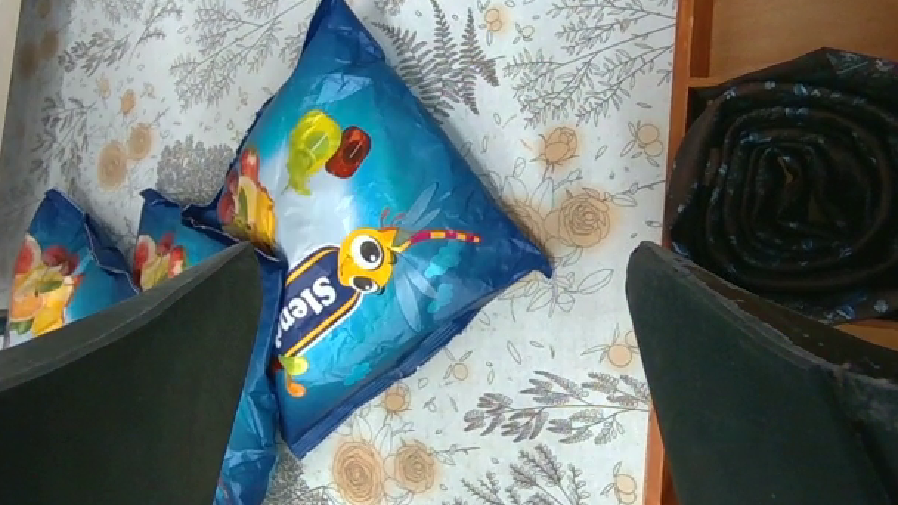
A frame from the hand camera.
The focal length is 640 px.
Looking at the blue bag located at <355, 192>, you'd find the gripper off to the right in this shot.
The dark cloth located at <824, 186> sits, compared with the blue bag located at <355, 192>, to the right in the photo.
